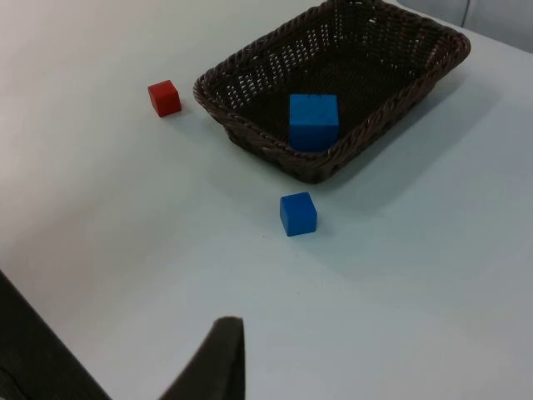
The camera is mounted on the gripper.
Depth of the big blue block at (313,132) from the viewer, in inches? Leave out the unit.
20.3

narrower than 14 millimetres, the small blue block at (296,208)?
nope

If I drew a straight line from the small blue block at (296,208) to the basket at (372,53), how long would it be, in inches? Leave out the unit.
12.1

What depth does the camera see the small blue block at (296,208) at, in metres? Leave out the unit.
0.484

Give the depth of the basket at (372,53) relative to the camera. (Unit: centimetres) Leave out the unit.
67.9

